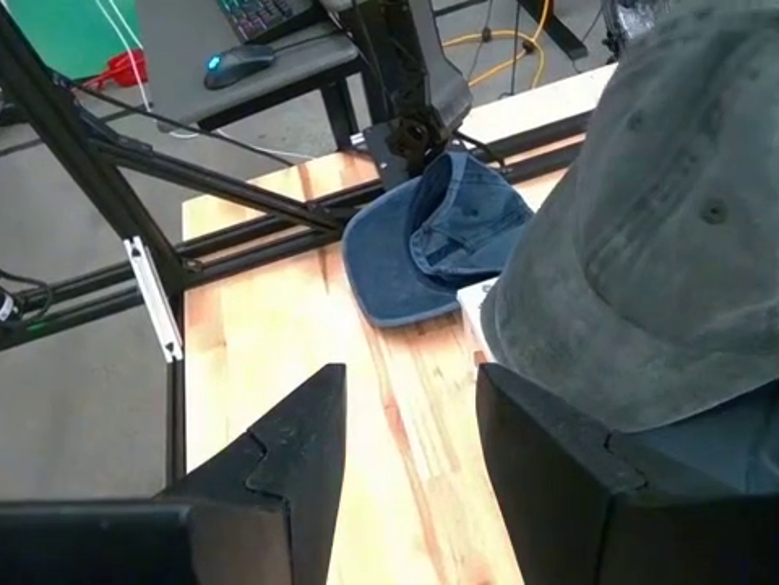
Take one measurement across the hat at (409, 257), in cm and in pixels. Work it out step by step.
True size ≈ 22.7 cm
Endpoints: (356, 296), (509, 187)
Apparent size = √((509 − 356)² + (296 − 187)²) = 188 px
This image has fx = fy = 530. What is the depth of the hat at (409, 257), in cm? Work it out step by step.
Distance = focal length × true size ÷ apparent size = 530 × 22.7 ÷ 188 = 64.0 cm
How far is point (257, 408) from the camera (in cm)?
56.7
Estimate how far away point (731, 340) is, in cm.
24.9
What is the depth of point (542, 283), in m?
0.327
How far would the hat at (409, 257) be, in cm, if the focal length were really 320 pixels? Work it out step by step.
Distance = focal length × true size ÷ apparent size = 320 × 22.7 ÷ 188 = 38.6 cm
